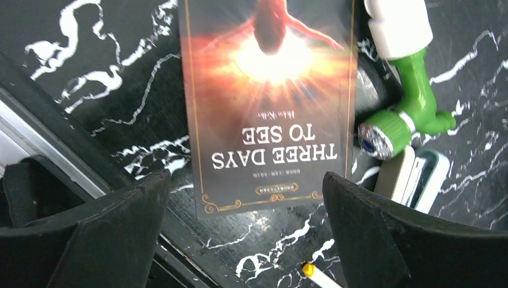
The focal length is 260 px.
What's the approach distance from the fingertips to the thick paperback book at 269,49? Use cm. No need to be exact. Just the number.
11
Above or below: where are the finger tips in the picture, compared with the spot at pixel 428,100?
below
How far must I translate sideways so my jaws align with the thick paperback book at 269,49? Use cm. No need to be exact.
right: 2
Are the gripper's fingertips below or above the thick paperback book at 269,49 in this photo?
below
